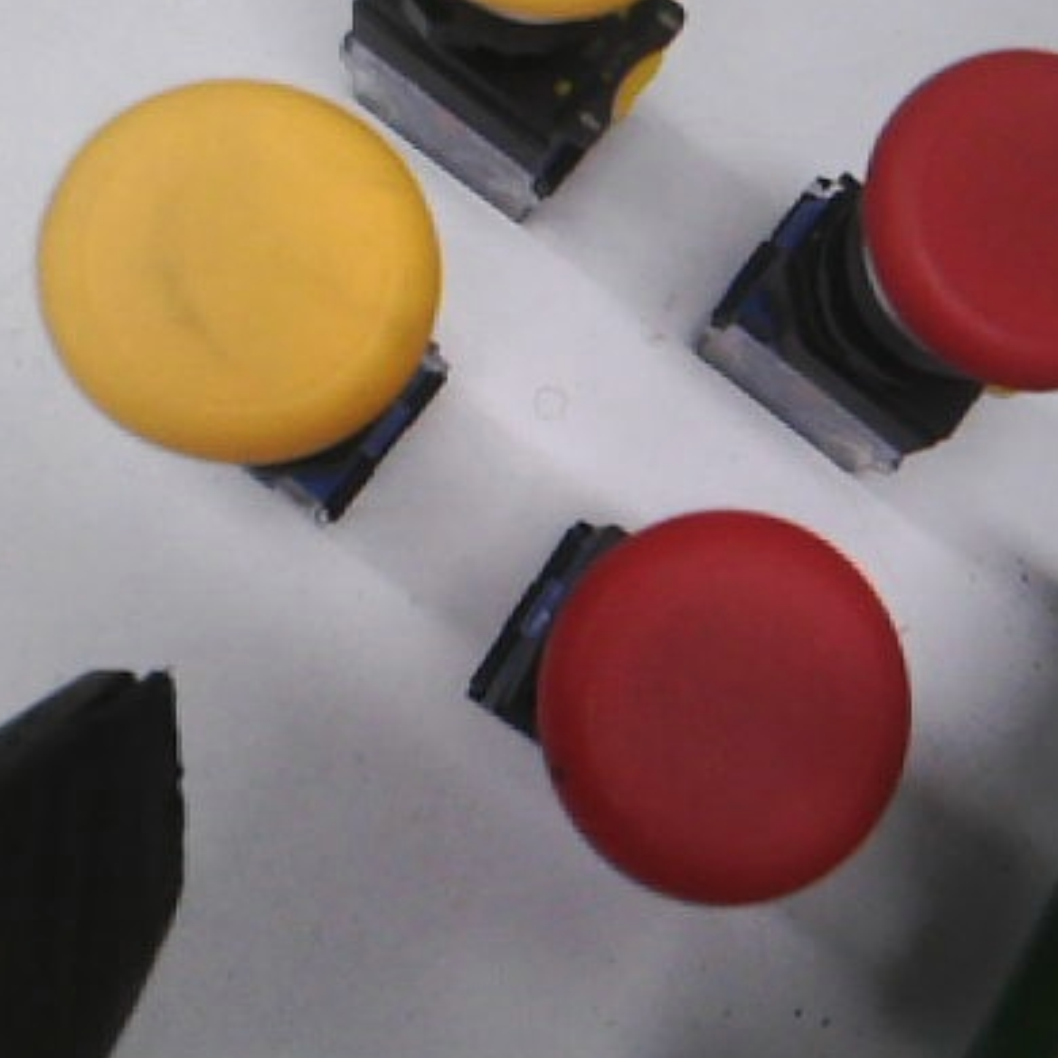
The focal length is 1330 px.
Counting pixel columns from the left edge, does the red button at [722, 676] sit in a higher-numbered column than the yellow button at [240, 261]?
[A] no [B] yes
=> [B]
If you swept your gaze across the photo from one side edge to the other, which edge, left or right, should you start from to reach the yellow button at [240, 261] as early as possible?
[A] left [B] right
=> [A]
